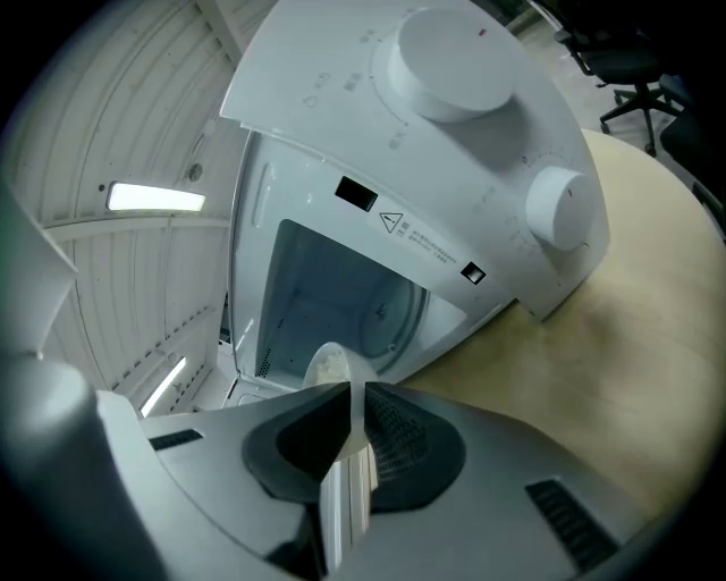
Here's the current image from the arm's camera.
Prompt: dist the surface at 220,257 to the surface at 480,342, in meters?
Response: Around 3.988m.

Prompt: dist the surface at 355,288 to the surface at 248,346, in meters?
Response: Around 0.280m.

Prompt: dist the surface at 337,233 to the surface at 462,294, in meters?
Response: Around 0.111m.

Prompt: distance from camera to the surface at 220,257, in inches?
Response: Approximately 110.6in.

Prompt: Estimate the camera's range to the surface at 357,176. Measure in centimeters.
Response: About 7.9cm from the camera.

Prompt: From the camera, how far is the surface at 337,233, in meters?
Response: 0.104m, roughly.

